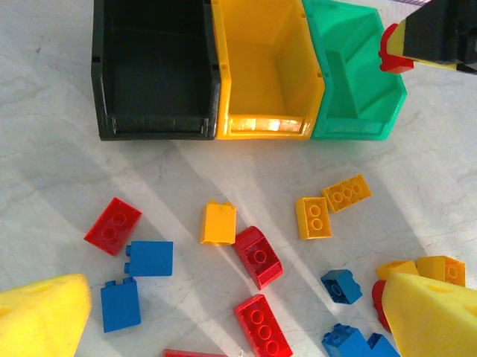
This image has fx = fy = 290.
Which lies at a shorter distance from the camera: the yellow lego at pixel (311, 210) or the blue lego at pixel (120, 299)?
The blue lego
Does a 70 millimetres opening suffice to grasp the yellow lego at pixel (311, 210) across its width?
Yes
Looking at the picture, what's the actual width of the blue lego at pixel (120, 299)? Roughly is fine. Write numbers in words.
Thirty-two millimetres
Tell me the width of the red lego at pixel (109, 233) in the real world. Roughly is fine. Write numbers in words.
Thirty-two millimetres
